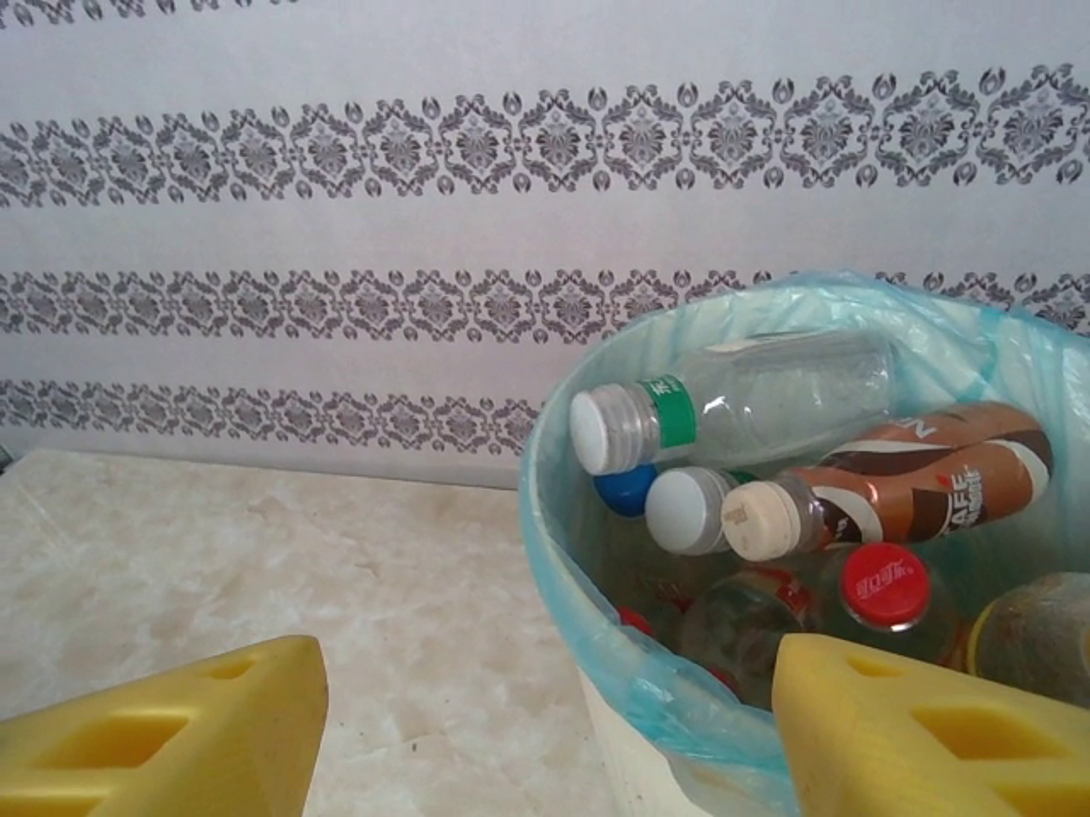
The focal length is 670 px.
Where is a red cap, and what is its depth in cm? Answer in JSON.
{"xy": [883, 577], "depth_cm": 26.3}
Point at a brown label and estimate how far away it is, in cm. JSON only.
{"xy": [944, 472], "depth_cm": 29.0}
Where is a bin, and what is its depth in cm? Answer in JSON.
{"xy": [687, 749], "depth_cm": 19.5}
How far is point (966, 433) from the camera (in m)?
0.306
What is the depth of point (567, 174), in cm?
48.6
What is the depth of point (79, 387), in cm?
73.4
